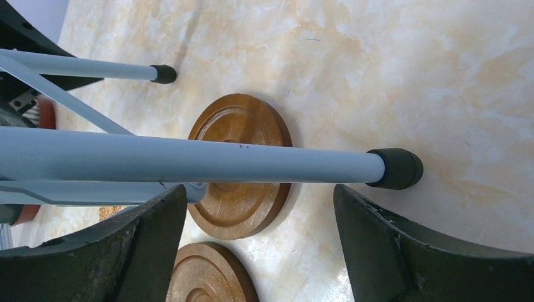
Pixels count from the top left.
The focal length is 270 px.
<question>How far is the fingertip position from the brown coaster located at (240, 207)?</question>
<answer>2.0 inches</answer>
